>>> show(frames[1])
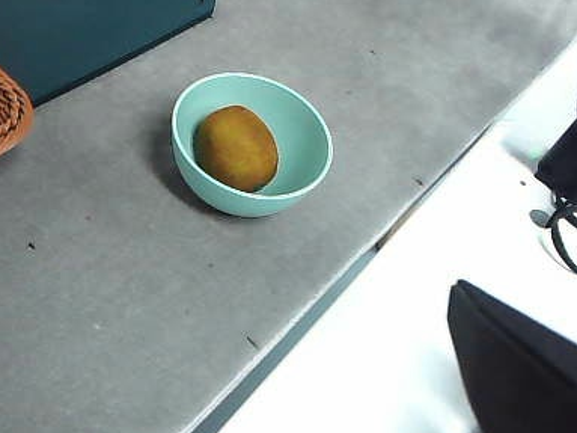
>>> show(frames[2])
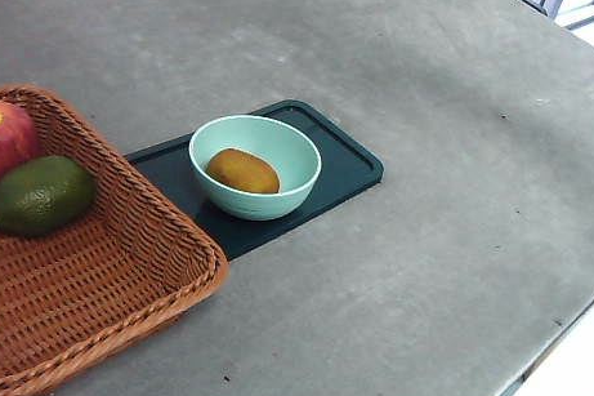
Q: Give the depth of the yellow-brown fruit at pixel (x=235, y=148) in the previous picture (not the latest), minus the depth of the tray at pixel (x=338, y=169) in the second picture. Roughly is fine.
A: -6 in
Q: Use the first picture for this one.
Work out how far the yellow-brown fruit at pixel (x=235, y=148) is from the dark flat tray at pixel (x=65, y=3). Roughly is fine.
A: roughly 9 in
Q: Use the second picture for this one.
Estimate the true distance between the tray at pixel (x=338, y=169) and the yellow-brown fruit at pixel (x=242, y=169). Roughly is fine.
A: roughly 5 in
